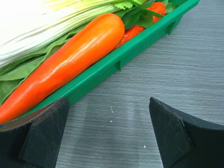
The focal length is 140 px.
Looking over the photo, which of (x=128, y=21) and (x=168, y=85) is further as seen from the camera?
(x=168, y=85)

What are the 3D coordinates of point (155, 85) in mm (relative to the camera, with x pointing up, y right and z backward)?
(-1, 69, -221)

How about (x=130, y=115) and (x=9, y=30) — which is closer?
(x=9, y=30)

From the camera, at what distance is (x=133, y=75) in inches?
9.04

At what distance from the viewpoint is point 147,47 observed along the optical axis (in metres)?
0.247

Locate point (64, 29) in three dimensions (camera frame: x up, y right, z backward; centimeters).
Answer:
(7.0, -6.1, -17.3)

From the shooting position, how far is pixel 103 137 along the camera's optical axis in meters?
0.185

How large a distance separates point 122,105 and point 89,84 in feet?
0.194

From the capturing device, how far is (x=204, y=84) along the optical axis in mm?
219

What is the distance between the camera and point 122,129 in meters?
0.190

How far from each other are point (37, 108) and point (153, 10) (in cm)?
22.6

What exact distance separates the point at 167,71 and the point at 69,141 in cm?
18.6

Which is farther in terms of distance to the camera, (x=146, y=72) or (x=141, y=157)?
(x=146, y=72)

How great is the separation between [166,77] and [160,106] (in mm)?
122

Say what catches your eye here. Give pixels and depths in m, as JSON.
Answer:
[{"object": "green tray", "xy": [115, 59], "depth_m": 0.169}]

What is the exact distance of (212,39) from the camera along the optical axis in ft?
0.867

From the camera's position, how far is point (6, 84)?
16.6 centimetres

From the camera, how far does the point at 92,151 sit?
17.7 centimetres
